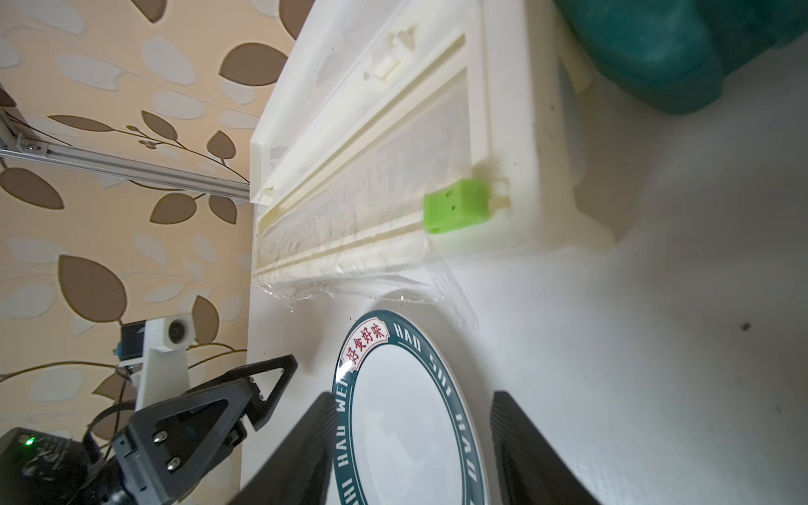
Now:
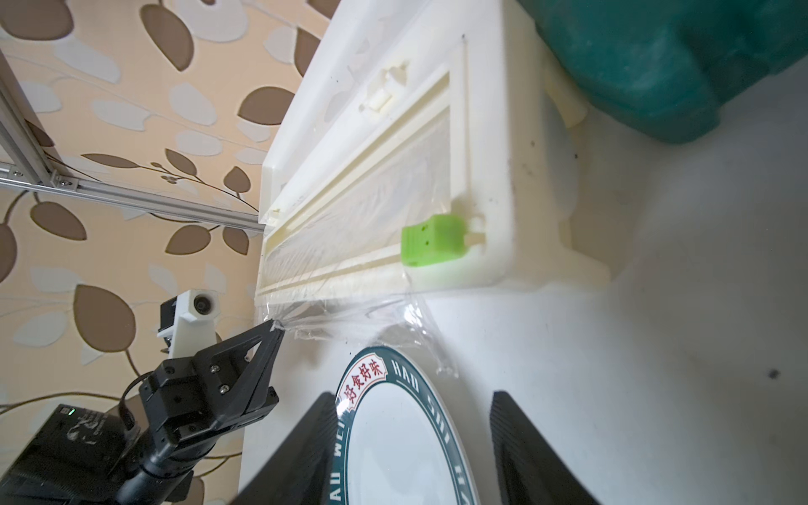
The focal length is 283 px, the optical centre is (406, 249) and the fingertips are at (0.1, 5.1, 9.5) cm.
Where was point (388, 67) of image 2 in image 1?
[396, 31]
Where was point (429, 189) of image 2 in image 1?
[446, 157]
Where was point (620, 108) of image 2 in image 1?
[629, 78]
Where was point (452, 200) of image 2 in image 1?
[474, 166]
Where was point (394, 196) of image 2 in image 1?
[406, 165]
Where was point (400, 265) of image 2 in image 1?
[419, 233]
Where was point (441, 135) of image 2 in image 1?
[454, 102]
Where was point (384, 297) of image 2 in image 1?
[400, 265]
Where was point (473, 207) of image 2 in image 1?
[496, 172]
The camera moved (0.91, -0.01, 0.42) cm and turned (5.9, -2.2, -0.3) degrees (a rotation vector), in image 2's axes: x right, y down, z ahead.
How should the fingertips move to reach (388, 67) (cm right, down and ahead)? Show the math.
In image 1: (396, 31)
Lens distortion: small
Without the rotation = (396, 31) rotated by (-5.9, 2.2, 0.3) degrees = (408, 74)
Disparity in x = 408 - 388 = 20 px
Pixels from centre = 408 - 406 = 2 px
Depth = (focal length * move right - pixels from centre * move ahead) / disparity = (283 * 0.91 - 2 * 0.42) / 20 = (257.53 - 0.84) / 20 = 256.69 / 20 = 12.8 cm
Right of the camera ≈ -0.8 cm
Down from the camera ≈ -7.7 cm
Offset = (right, down, depth) - fingertips = (-0.8, -7.7, 12.8) - (0.1, 5.1, 9.5) = (-0.9, -12.8, 3.3) cm
Between the fingers? no
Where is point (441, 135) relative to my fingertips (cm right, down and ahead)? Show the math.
In image 1: (454, 102)
Lens distortion: small
Without the rotation = (454, 102) rotated by (-5.9, 2.2, 0.3) degrees = (463, 137)
Disparity in x = 463 - 441 = 22 px
Pixels from centre = 463 - 406 = 57 px
Depth = (focal length * move right - pixels from centre * move ahead) / disparity = (283 * 0.91 - 57 * 0.42) / 22 = (257.53 - 23.94) / 22 = 233.59 / 22 = 10.6 cm
Right of the camera ≈ 1.3 cm
Down from the camera ≈ -4.0 cm
Offset = (right, down, depth) - fingertips = (1.3, -4.0, 10.6) - (0.1, 5.1, 9.5) = (1.2, -9.1, 1.1) cm
Between the fingers? no
